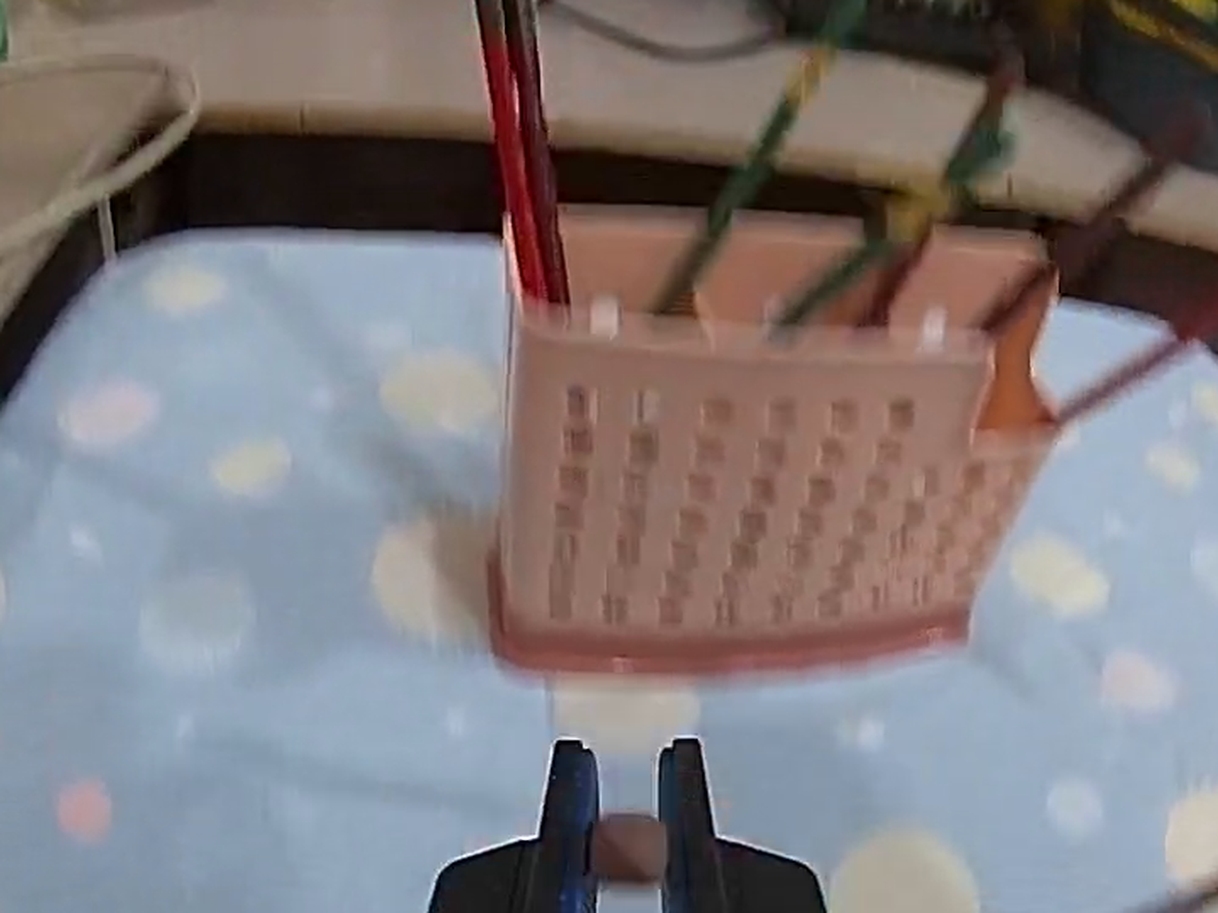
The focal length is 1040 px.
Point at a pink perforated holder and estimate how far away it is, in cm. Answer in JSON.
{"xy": [722, 495], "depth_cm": 31.2}
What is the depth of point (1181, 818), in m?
0.343
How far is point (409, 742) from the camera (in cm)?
33.5
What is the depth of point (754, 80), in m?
0.718
